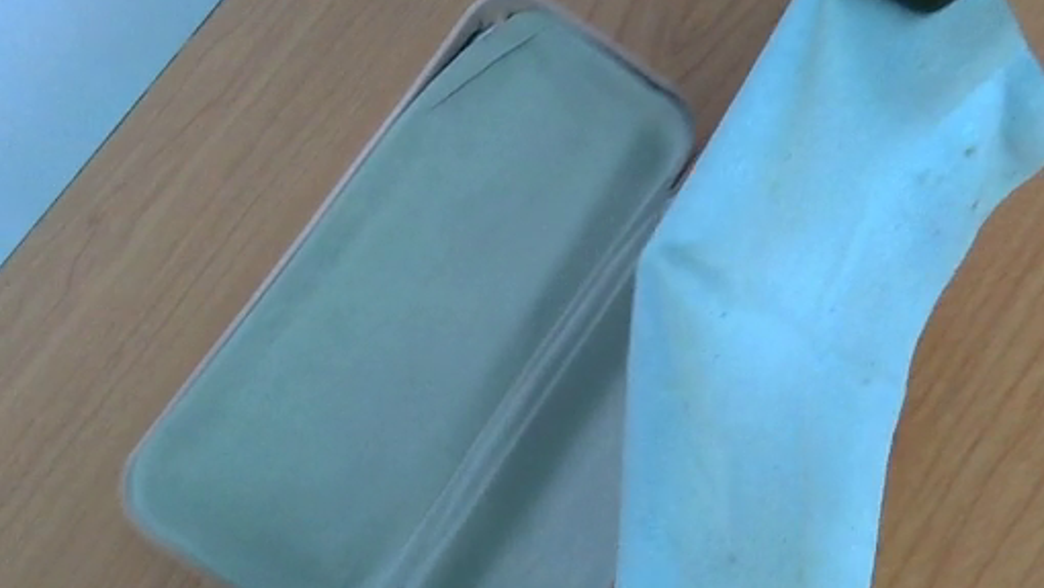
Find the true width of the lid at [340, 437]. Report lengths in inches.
2.8

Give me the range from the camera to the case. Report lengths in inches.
7.9

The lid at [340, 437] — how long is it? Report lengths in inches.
6.3

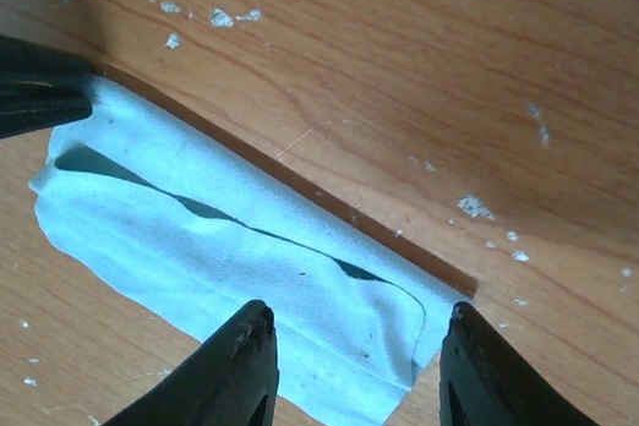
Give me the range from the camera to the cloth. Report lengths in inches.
5.7

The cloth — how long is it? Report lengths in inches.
5.2

